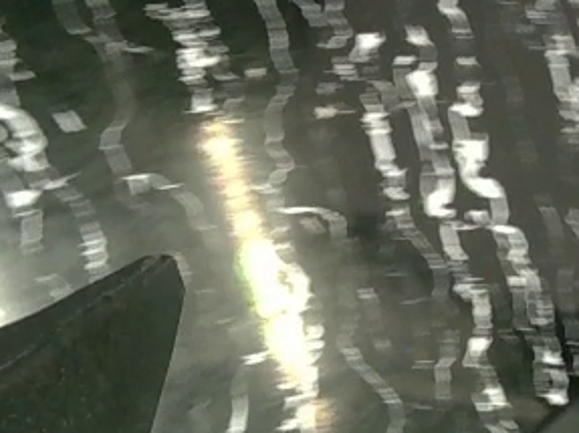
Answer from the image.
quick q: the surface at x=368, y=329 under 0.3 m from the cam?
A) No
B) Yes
A)
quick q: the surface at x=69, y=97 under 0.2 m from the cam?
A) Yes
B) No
B)
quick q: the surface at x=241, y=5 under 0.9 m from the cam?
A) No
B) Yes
B)
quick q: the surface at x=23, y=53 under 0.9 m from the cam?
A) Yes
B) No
A)
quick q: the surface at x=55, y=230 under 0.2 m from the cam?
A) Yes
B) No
B)
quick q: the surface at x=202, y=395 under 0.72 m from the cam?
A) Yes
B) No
A)
